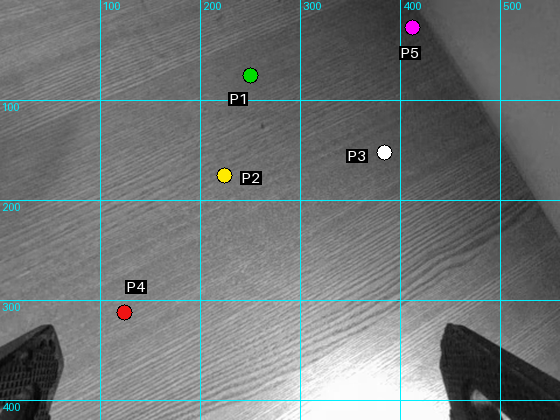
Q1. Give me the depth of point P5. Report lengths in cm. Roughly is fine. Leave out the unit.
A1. 39

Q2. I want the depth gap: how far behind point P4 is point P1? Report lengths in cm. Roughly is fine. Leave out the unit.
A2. 6

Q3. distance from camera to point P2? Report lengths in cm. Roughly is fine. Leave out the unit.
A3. 32

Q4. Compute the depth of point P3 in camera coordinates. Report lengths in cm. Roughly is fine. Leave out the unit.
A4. 36

